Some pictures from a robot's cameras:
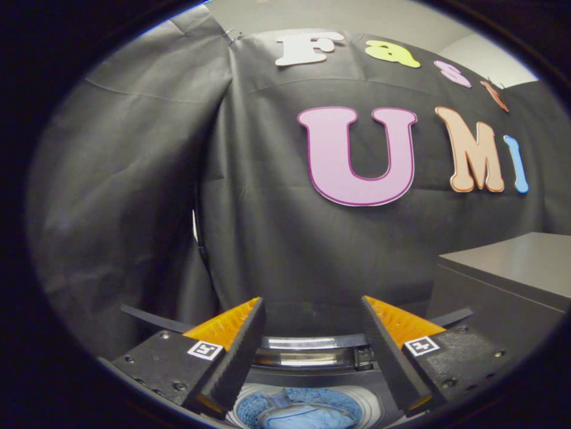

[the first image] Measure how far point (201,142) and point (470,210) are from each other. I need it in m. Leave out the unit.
0.735

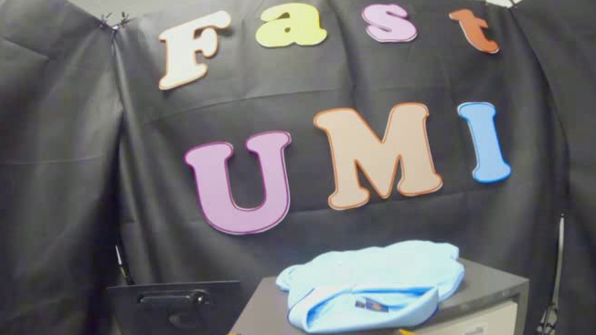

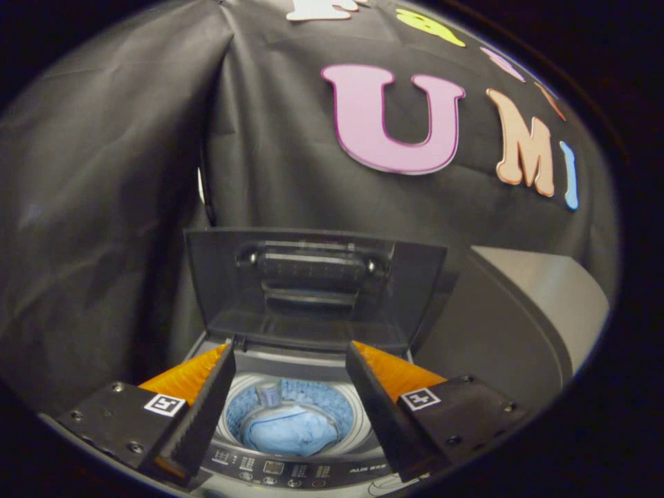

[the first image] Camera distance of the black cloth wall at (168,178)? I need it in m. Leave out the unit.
0.320

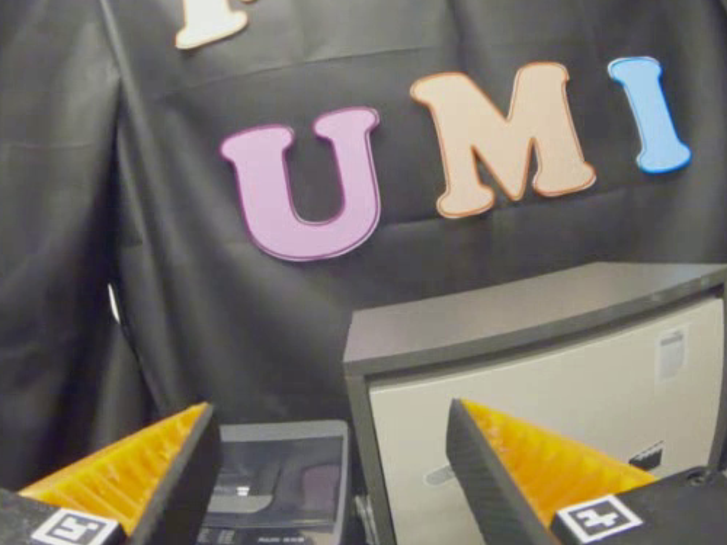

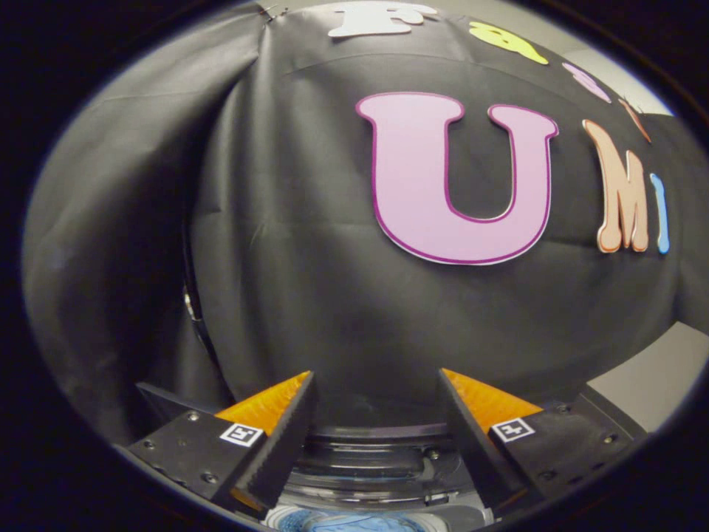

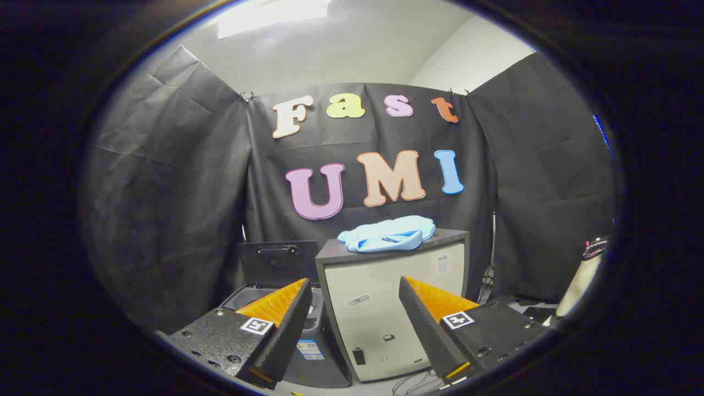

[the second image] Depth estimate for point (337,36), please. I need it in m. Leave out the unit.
0.873

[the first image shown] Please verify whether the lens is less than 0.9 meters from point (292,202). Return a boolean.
true

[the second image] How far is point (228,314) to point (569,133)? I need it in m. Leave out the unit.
1.236

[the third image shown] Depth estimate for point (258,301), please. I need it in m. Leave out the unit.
0.309

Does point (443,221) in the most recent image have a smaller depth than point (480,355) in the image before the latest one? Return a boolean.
false

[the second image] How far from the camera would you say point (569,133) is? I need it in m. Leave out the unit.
0.734

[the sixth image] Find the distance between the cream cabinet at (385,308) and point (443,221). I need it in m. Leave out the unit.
0.691

